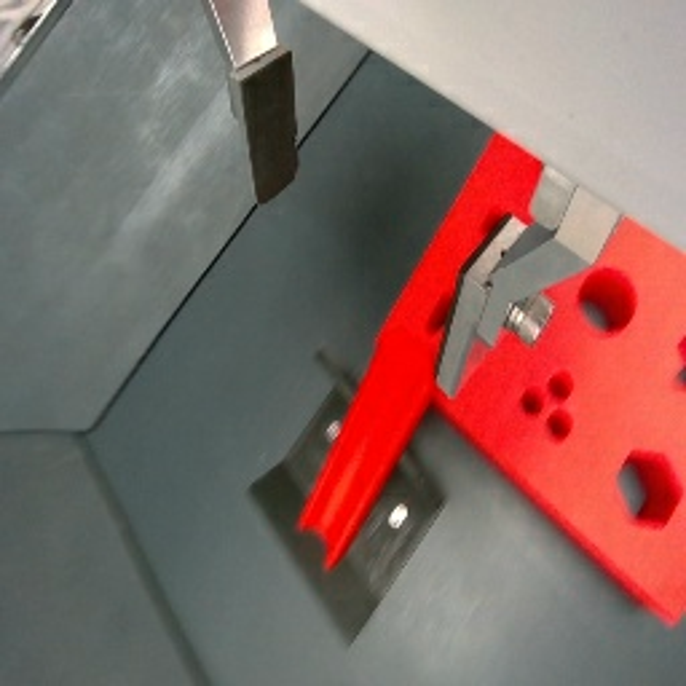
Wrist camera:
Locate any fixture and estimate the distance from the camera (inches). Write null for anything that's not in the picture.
(397, 526), 13 inches

